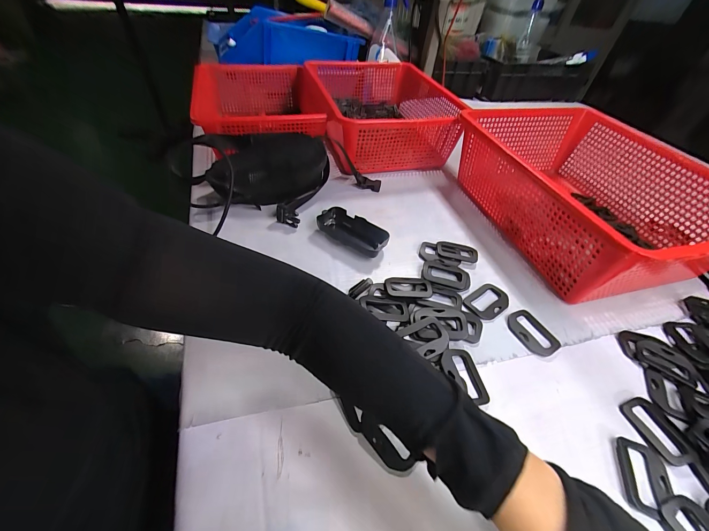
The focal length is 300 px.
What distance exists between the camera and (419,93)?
2.820 feet

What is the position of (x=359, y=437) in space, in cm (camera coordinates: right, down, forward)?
(0.5, 15.9, 27.9)

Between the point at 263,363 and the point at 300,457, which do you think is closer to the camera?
the point at 300,457

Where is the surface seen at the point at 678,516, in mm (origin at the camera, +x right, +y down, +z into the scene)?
(275, 214, 258)

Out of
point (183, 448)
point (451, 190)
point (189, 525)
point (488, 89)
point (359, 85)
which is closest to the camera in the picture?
point (189, 525)

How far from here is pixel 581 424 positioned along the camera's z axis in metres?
0.310

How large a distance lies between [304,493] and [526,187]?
0.448 meters

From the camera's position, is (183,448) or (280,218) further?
(280,218)

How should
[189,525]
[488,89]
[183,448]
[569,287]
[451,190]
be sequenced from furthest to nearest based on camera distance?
[488,89] > [451,190] > [569,287] > [183,448] > [189,525]

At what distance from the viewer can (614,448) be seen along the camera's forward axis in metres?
0.295

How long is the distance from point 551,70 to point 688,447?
1152mm

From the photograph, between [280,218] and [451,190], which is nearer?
[280,218]

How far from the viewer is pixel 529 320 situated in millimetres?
388

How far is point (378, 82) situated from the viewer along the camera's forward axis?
825 millimetres

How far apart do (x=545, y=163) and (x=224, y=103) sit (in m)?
0.788

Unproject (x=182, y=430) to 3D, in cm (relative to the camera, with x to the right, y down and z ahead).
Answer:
(-15.4, 14.8, 27.3)

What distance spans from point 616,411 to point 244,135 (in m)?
0.617

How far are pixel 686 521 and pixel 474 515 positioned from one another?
0.182 m

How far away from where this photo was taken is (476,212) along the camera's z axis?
0.551 metres

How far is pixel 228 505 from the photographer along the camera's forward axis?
23.9 cm

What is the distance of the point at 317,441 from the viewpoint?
0.275 m

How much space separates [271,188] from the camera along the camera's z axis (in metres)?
0.483

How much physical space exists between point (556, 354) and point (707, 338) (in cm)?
22.7
